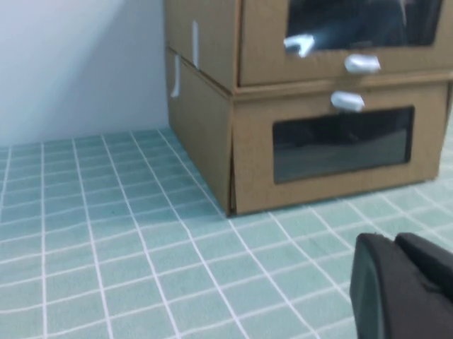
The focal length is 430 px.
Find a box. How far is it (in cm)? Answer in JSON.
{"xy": [236, 137], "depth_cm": 44.8}
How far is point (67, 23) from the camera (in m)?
0.660
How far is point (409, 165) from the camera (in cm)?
53.4
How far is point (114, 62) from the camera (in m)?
0.709
